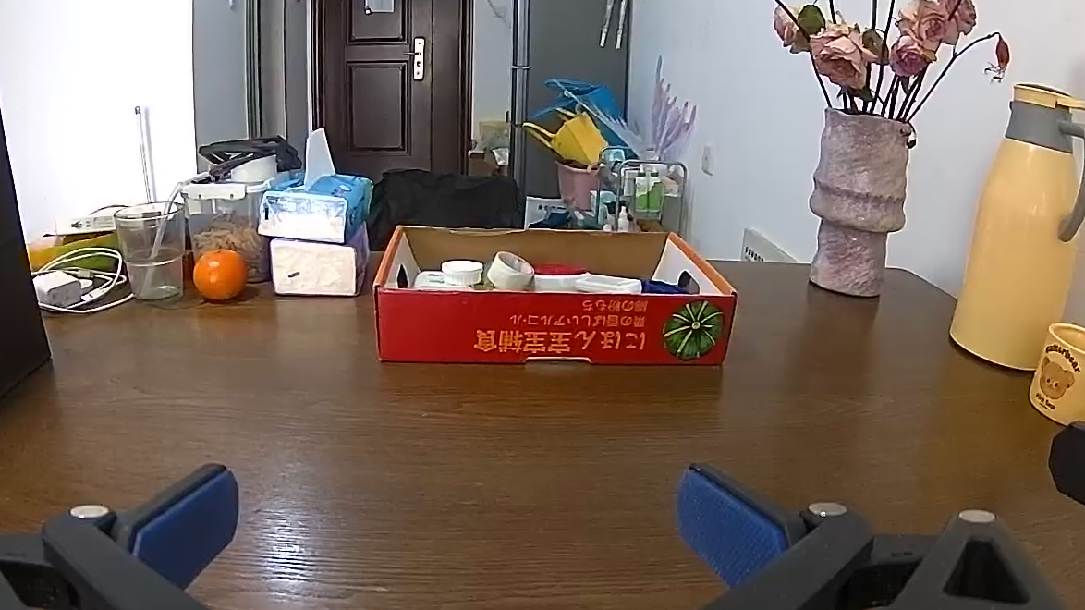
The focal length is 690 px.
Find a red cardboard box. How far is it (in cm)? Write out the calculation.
Position in the image: (419, 327)
Edges: (375, 293), (735, 298)
Span in the image = √((735 - 375)² + (298 - 293)²) = 360 px
Actual span ≈ 32.2 cm
Depth = focal length × actual span / span in the image = 690 × 32.2 / 360 = 61.7 cm
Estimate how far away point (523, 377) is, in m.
0.59
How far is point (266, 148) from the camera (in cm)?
79.6
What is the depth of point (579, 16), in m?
3.10
